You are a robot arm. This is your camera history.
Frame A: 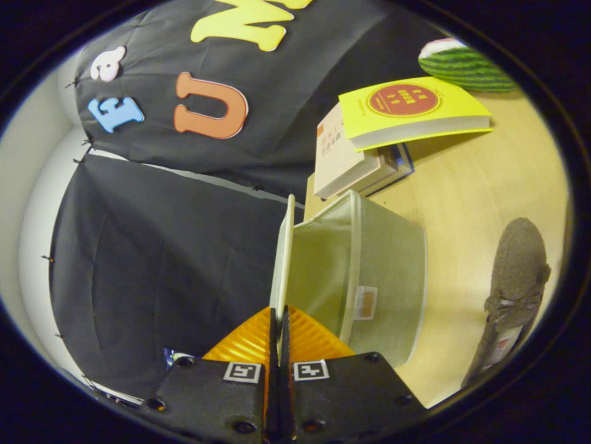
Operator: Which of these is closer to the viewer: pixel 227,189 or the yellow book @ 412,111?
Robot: the yellow book @ 412,111
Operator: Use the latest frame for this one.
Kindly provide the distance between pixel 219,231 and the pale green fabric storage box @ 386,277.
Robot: 907 millimeters
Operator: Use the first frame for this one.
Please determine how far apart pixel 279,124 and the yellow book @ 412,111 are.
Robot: 498 millimeters
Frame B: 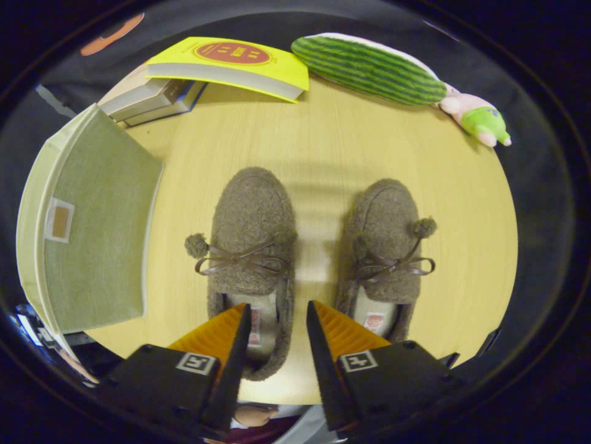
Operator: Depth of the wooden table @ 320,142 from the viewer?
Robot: 265 millimeters
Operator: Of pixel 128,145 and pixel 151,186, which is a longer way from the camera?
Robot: pixel 151,186
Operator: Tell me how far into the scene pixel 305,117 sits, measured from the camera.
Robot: 277 millimeters
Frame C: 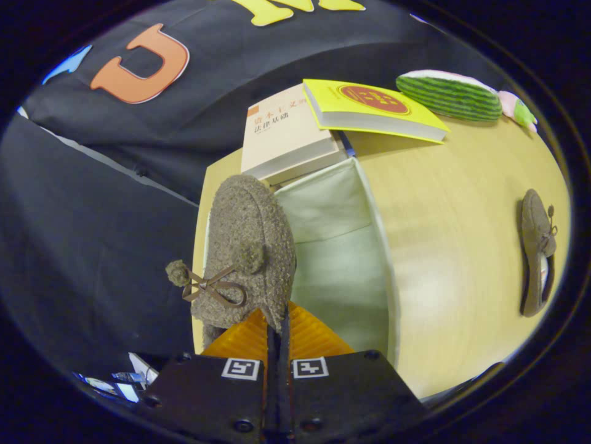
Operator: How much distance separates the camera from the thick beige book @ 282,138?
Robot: 311 millimeters
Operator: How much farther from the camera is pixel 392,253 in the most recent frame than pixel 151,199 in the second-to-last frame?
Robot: 49 millimeters
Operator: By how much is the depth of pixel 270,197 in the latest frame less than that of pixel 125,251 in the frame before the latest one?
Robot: 25 millimeters
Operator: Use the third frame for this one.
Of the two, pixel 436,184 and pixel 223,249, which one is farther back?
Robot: pixel 436,184
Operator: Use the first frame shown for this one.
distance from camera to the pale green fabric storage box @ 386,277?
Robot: 196 millimeters
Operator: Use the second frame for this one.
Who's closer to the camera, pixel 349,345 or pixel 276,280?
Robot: pixel 349,345
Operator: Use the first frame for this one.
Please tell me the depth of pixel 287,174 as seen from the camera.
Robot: 895 millimeters
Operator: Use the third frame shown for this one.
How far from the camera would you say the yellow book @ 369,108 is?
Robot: 256 millimeters
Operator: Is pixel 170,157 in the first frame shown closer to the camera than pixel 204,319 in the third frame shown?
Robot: no
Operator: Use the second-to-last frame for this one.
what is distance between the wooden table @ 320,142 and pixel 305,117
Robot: 64 millimeters
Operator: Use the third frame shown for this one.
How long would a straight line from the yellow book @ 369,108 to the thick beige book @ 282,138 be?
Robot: 163 millimeters
